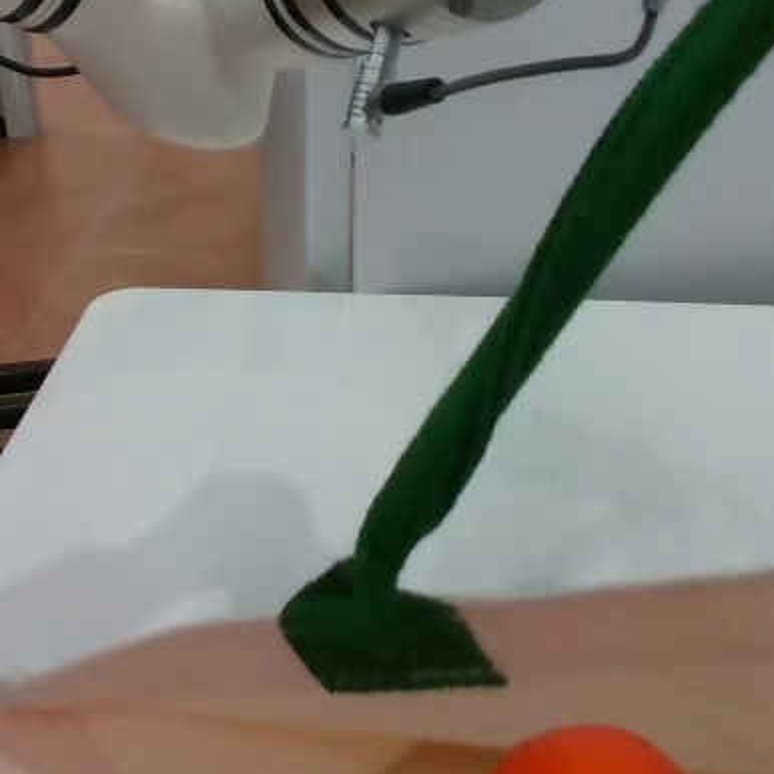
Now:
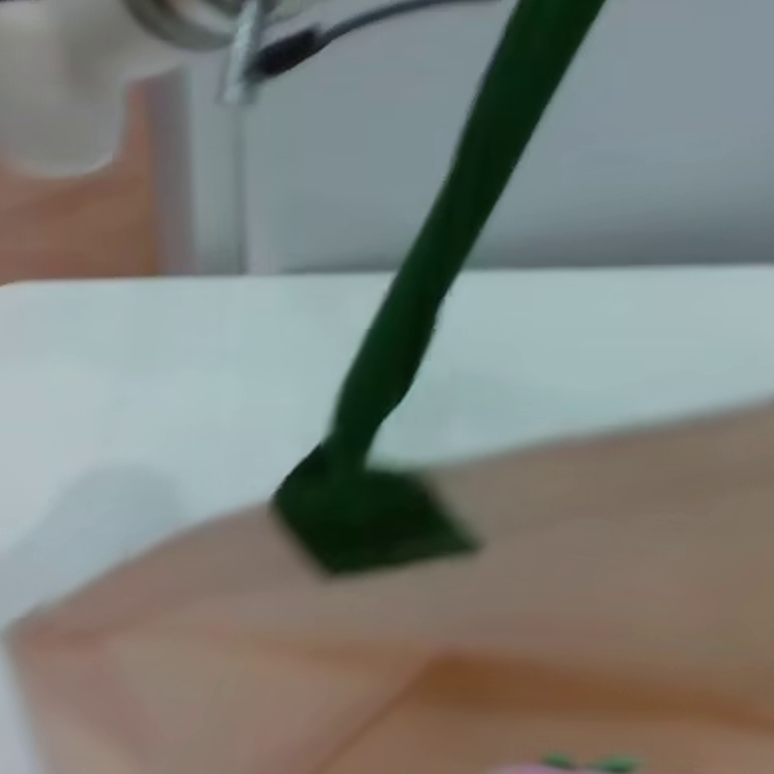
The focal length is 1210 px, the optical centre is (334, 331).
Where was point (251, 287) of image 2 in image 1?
[358, 306]
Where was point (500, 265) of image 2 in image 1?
[607, 294]
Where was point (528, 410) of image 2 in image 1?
[632, 441]
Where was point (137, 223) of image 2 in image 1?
[237, 235]
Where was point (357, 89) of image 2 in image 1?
[472, 113]
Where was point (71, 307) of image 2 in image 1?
[180, 317]
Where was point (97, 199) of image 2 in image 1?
[199, 210]
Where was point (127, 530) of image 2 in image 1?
[229, 538]
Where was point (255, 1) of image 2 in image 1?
[385, 32]
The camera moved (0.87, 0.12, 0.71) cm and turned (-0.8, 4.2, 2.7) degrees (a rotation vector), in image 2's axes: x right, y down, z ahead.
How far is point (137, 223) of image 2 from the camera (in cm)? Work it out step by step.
Same point in image 1: (237, 235)
Lens distortion: small
Without the rotation = (237, 235) rotated by (0.8, -4.2, -2.7) degrees = (142, 224)
Parallax in x = 142 - 137 = 5 px, too small to triangulate
Depth by eye ~ 244.7 cm
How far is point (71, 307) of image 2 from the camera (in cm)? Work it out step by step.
Same point in image 1: (180, 317)
Lens distortion: small
Without the rotation = (180, 317) rotated by (0.8, -4.2, -2.7) degrees = (88, 309)
Parallax in x = 88 - 71 = 17 px
Pixels from centre = 88 - 334 = -246 px
Depth = (focal length * move right - pixels from centre * move ahead) / parallax = (1210 * 0.87 - (-246) * 0.71) / 17 = (1052.7 - (-174.66)) / 17 = 1227.36 / 17 = 72.2 cm
